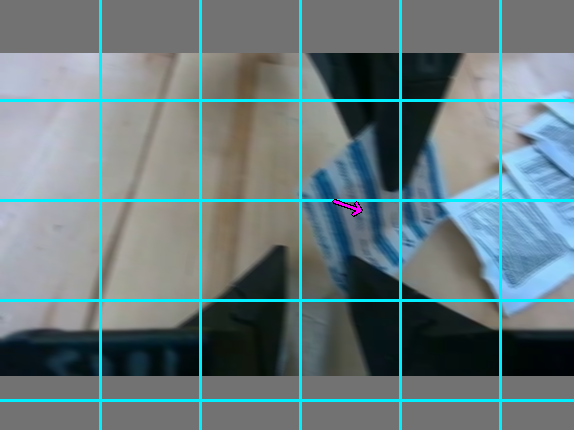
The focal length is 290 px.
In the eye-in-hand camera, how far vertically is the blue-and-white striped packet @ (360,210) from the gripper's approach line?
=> 25 mm up
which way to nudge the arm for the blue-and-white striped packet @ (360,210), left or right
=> Right
